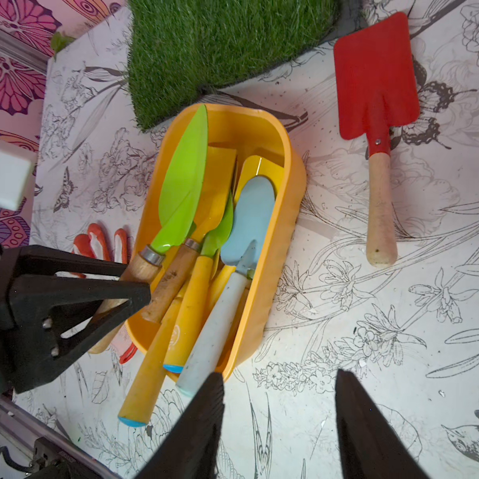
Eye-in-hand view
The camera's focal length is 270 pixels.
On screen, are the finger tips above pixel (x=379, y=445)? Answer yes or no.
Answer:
Yes.
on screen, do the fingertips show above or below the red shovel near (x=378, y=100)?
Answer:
In the picture, the fingertips are below the red shovel near (x=378, y=100).
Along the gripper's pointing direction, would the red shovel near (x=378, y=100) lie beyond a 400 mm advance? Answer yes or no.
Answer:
No
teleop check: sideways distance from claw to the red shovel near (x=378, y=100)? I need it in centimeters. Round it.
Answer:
Around 9 cm right.
